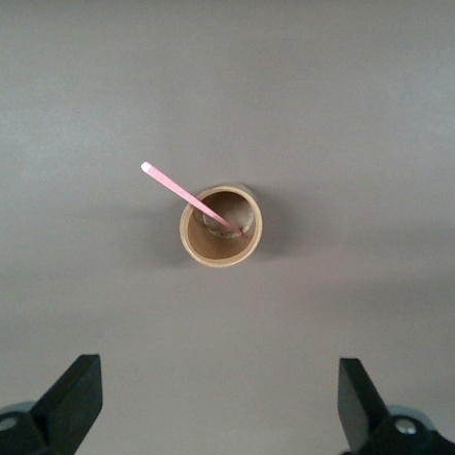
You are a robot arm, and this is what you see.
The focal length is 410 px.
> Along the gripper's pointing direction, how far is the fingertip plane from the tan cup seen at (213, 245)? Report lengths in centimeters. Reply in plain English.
Ignoring sideways offset, the tan cup seen at (213, 245) is ahead of the fingertips along the approach axis by 29.8 centimeters.
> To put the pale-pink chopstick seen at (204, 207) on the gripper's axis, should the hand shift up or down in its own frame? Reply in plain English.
To aim directly at the pale-pink chopstick seen at (204, 207), the end effector must shift, in its own frame, up.
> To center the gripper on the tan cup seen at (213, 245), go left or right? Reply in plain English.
For alignment with the tan cup seen at (213, 245), the direction of travel is left.
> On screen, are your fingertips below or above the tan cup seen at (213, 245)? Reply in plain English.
In the photo, the fingertips are below the tan cup seen at (213, 245).
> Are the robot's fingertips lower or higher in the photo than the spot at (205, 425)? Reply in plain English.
In the photo, the robot's fingertips appear higher than the spot at (205, 425).
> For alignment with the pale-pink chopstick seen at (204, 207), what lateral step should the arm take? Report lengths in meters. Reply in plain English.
For the fingers to line up with the pale-pink chopstick seen at (204, 207), the hand should shift 0.032 meters to the left.
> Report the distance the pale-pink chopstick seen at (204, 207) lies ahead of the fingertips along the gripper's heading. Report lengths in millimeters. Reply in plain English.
Only counting the approach direction, the pale-pink chopstick seen at (204, 207) is forward of the fingertip plane by 242 millimeters.
